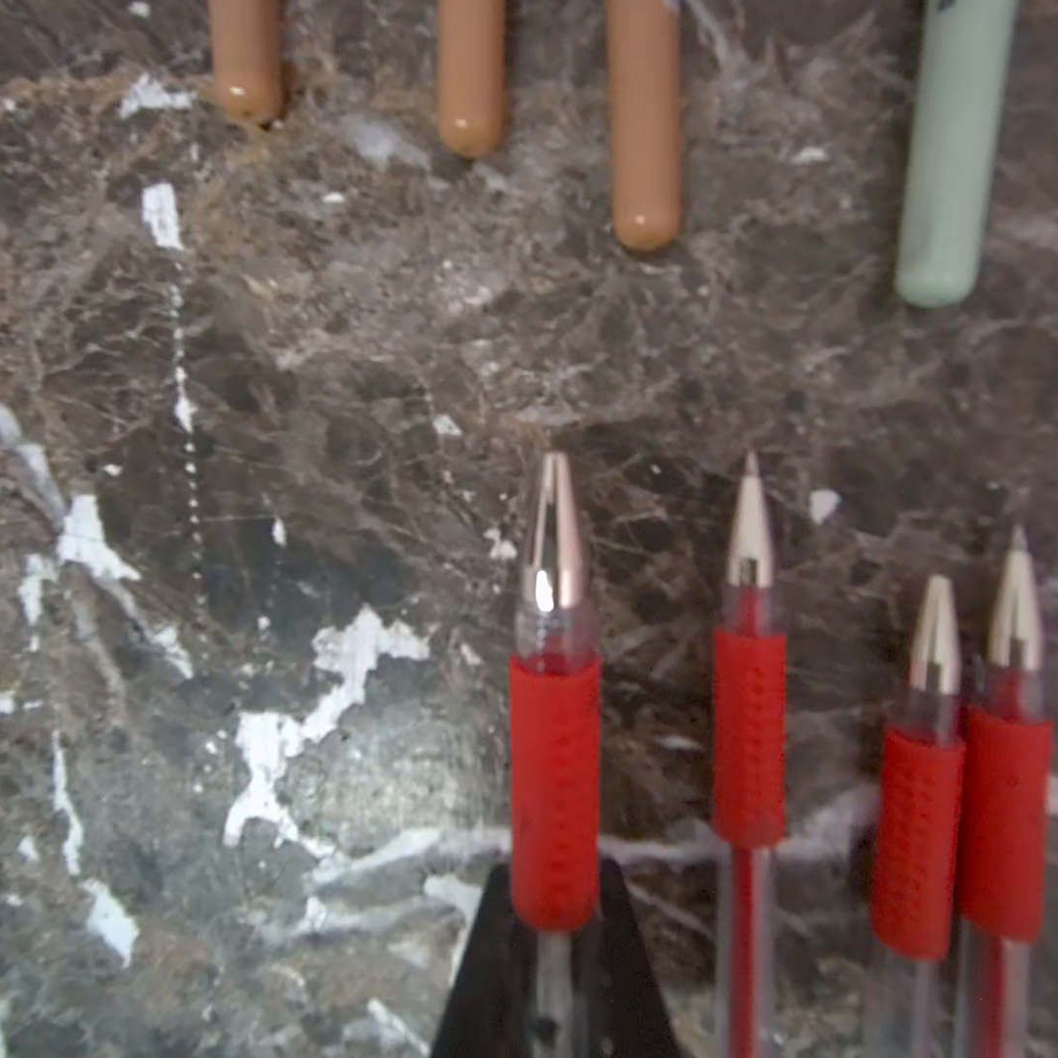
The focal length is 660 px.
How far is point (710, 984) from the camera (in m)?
0.109
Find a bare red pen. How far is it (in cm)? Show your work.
Location: (548, 681)
Opposite edges: (512, 752), (598, 752)
Span in the image = 598 - 512 = 86 px
Physical span ≈ 1.1 cm
Distance = focal length * physical span / span in the image = 660 * 1.1 / 86 = 8.4 cm
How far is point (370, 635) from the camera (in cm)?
11.5
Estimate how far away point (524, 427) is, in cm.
11.0
